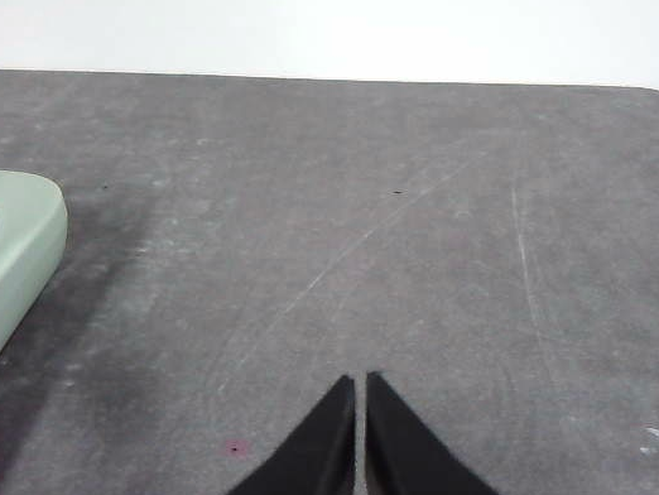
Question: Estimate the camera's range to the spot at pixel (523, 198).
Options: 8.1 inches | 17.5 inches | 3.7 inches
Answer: 17.5 inches

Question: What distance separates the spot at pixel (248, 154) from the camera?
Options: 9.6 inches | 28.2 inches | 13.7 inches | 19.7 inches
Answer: 19.7 inches

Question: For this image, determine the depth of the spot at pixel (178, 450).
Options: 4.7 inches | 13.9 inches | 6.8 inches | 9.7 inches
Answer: 9.7 inches

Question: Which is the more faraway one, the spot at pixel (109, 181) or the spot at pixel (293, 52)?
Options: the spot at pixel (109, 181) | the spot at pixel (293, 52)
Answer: the spot at pixel (293, 52)

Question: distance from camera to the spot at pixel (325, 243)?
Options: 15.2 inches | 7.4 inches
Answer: 15.2 inches

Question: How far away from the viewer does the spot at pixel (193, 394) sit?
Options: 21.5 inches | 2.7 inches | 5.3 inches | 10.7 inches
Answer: 10.7 inches

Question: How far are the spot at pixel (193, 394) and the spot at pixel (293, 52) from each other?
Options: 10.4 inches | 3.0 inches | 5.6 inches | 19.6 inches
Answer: 19.6 inches

